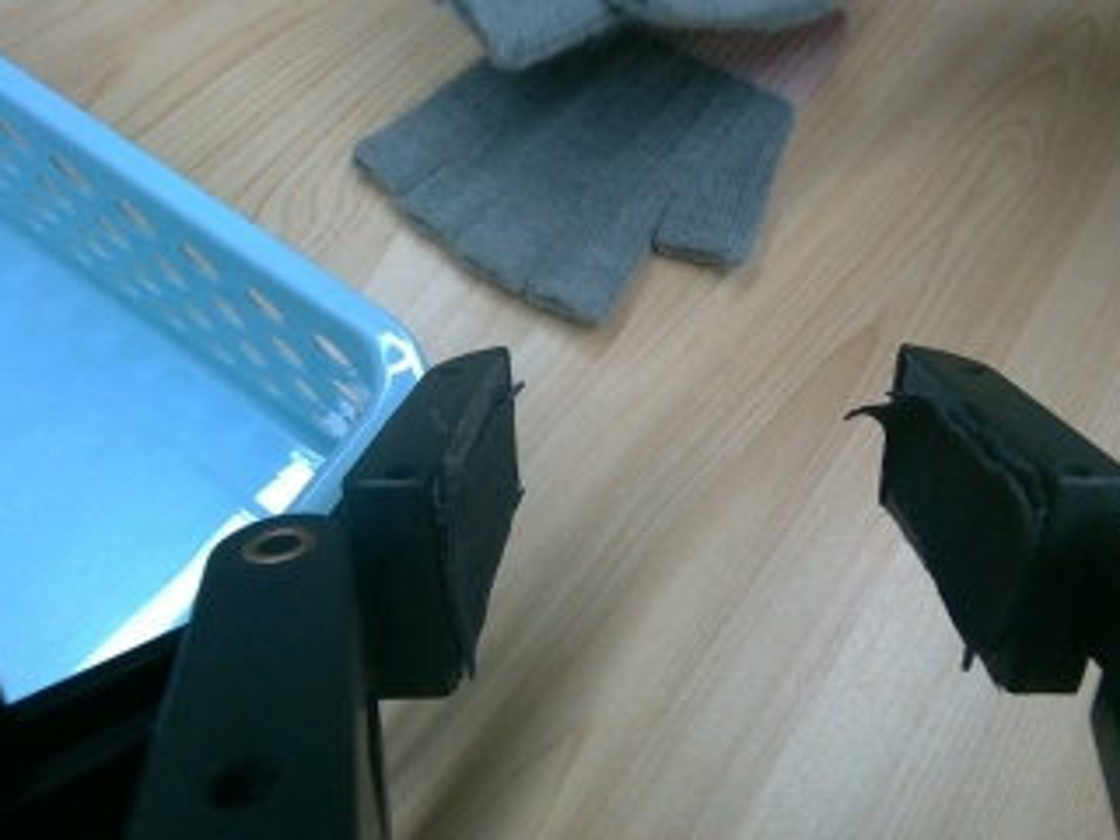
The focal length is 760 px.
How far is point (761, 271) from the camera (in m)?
0.237
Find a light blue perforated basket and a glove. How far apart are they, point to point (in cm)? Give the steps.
Light blue perforated basket: pixel (173, 264), depth ≈ 14.4 cm
Glove: pixel (589, 166), depth ≈ 23.3 cm
Offset in the image plane ≈ 8.7 cm
Depth offset = 23.3 − 14.4 = 8.9 cm
Distance = √(offset in the image plane² + depth offset²) = √(8.7² + 8.9²) = 12.4 cm
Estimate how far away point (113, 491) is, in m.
0.181
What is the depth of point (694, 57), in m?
0.261
